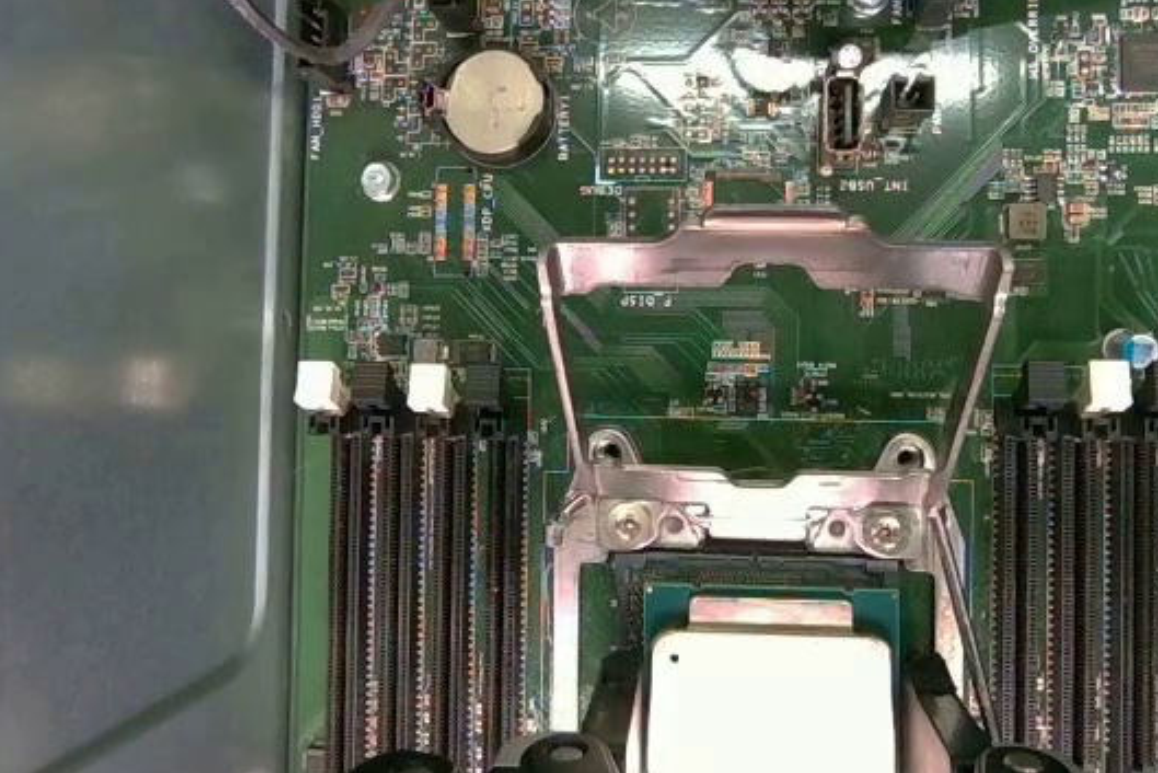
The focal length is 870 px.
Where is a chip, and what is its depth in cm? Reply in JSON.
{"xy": [1148, 53], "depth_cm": 15.9}
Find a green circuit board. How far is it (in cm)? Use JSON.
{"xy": [1104, 108], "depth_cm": 15.9}
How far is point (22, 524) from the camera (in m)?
0.109
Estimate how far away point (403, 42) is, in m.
0.171
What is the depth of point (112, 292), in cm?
12.4
